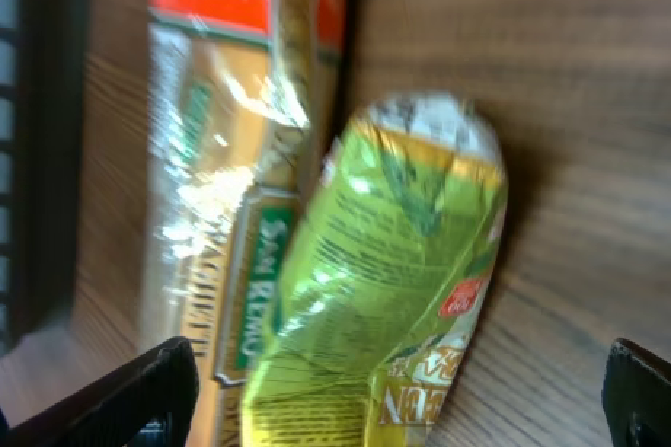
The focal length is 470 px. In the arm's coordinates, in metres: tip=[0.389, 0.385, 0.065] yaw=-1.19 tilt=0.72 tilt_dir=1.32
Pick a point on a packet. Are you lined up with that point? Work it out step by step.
Packet: pixel (387, 270)
Going straight down, the gripper lands at: (523, 297)
Error right in the image ~ -0.018 m
Error up in the image ~ 0.015 m
Image right, in the arm's axes = (cos(yaw), sin(yaw)) = (cos(-1.19), sin(-1.19)) = (0.372, -0.928)
Image up, in the arm's axes = (-sin(yaw), cos(yaw)) = (0.928, 0.372)
Move = error right * image right + error up * image up = -0.018 * (0.372, -0.928) + 0.015 * (0.928, 0.372) = (0.007, 0.022) m
Target = tip + move = (0.389, 0.385) + (0.007, 0.022) = (0.396, 0.407) m
Distance to move = sqrt(0.007**2 + 0.022**2) = 0.023 m
Lined up (within 0.02 m)? 0.023 >= 0.02, so no
